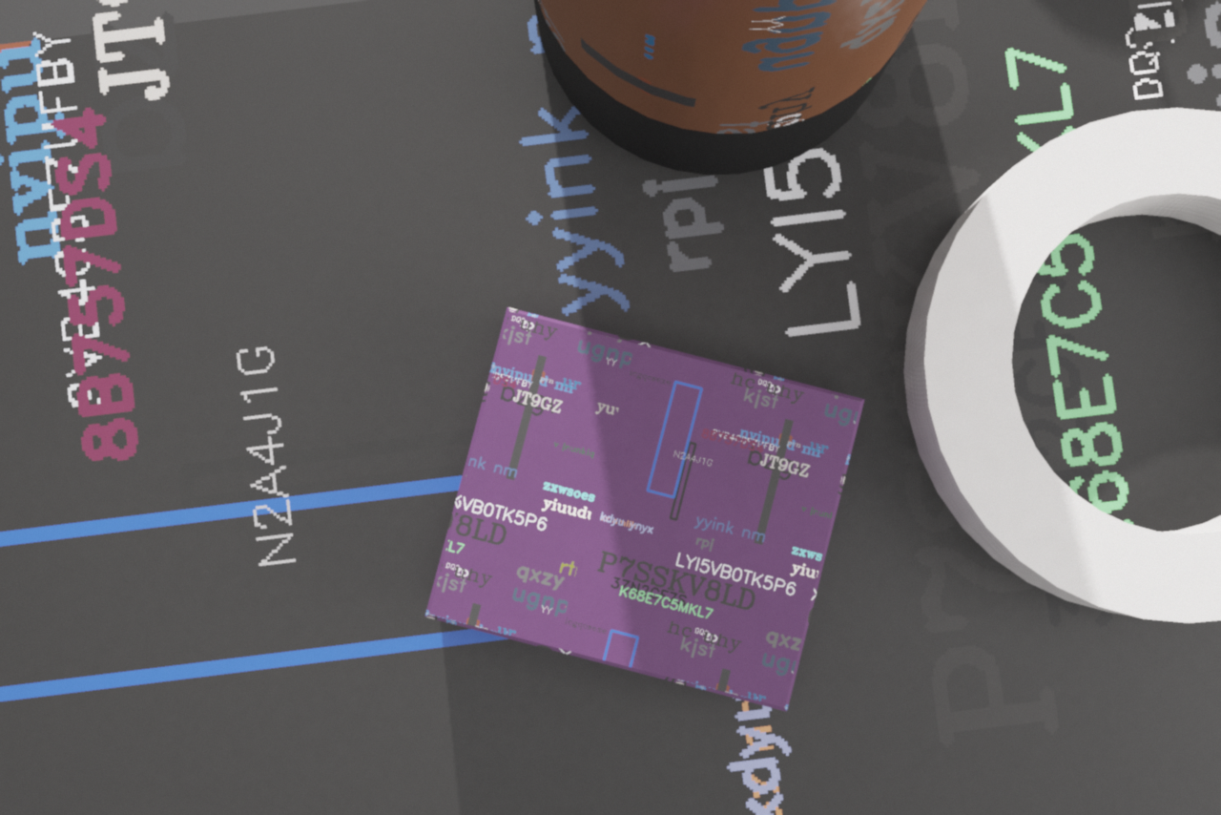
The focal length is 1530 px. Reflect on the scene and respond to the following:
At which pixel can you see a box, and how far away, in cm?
(646,509), 33.4 cm

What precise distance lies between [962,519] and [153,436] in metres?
0.19

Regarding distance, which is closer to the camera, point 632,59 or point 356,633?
point 632,59

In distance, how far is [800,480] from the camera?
0.33 meters

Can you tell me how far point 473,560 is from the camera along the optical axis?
333mm

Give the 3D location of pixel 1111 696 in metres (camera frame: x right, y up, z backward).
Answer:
(0.117, -0.068, -0.358)

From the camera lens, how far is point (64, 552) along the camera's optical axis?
1.185 feet

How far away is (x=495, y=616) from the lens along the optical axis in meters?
0.33

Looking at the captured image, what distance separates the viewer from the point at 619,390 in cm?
33.5

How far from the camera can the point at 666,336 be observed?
0.36 m

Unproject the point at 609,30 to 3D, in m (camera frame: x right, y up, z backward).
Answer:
(0.000, 0.070, -0.284)

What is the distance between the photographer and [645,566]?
13.09 inches

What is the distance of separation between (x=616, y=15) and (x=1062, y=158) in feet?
0.40

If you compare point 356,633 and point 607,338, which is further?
point 356,633

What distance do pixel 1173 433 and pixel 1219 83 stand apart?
0.09 metres

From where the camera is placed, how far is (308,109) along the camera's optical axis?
14.51 inches

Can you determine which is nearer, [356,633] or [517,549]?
[517,549]

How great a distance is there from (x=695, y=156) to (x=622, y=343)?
4.9cm
